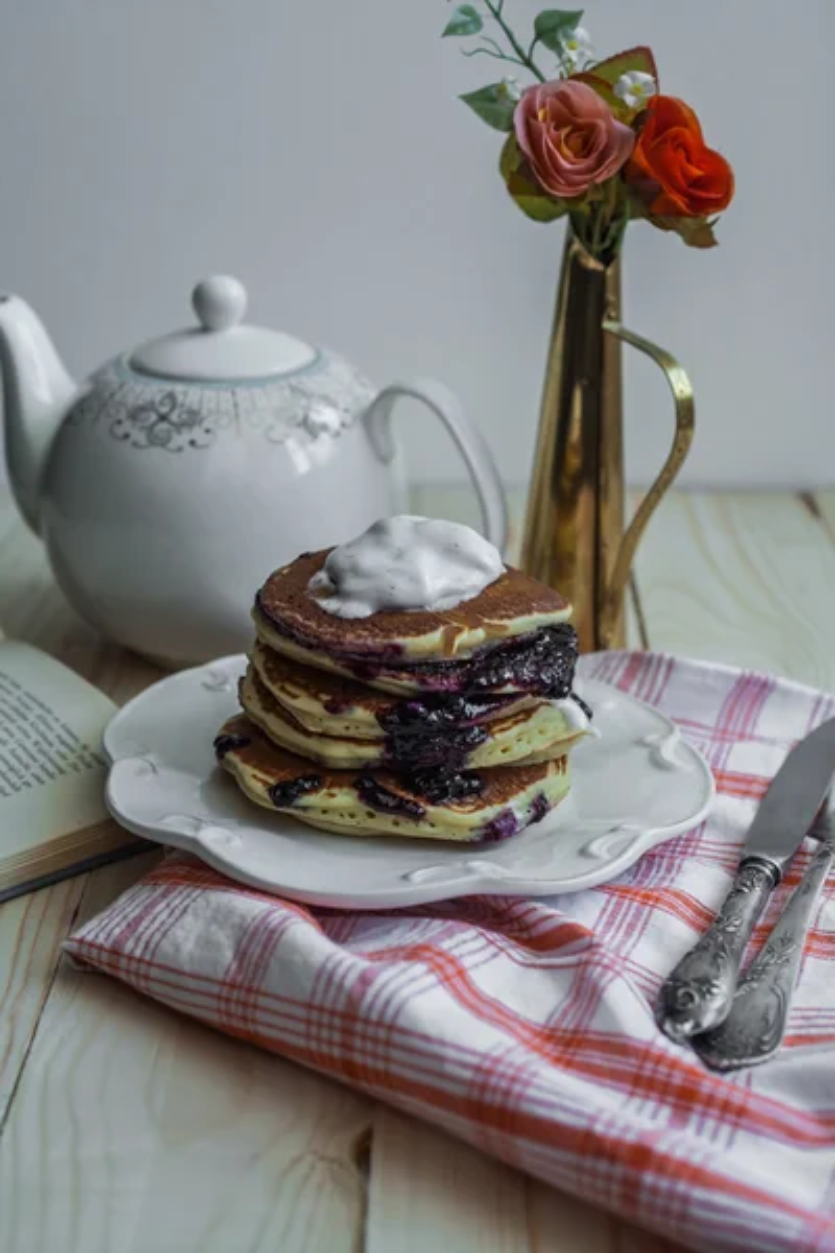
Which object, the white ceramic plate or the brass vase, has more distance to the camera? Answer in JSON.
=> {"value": "brass vase"}
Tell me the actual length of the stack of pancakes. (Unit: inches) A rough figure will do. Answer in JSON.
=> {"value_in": 5}
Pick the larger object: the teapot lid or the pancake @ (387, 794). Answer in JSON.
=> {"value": "pancake"}
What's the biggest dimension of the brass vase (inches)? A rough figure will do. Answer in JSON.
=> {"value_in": 7}
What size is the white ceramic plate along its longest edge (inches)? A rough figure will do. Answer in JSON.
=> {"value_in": 8}
